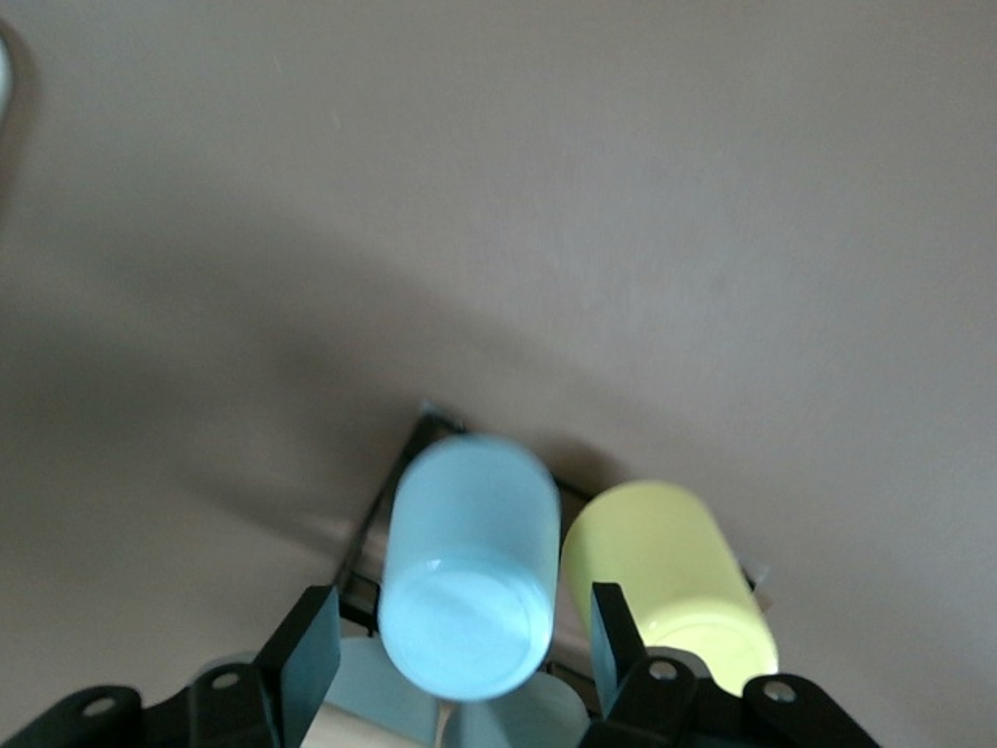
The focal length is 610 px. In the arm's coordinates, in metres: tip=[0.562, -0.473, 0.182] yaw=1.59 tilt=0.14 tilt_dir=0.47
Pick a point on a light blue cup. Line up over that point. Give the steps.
Light blue cup: at (465, 614)
Going straight down, the gripper lands at: (465, 549)
Gap right in the picture ≈ 0.000 m
Gap up in the picture ≈ -0.021 m
Picture right, in the arm's axes = (cos(yaw), sin(yaw)) = (cos(1.59), sin(1.59)) = (-0.019, 1.000)
Picture up, in the arm's axes = (-sin(yaw), cos(yaw)) = (-1.000, -0.019)
Move = gap right × picture right + gap up × picture up = 0.000 × (-0.019, 1.000) + (-0.021) × (-1.000, -0.019) = (0.021, 0.000) m
Goal = tip + move = (0.562, -0.473) + (0.021, 0.000) = (0.583, -0.473) m
Length of the move = √(0.021² + 0.000²) = 0.021 m
Already lined up (within 0.02 m)? 0.021 ≥ 0.02, so no
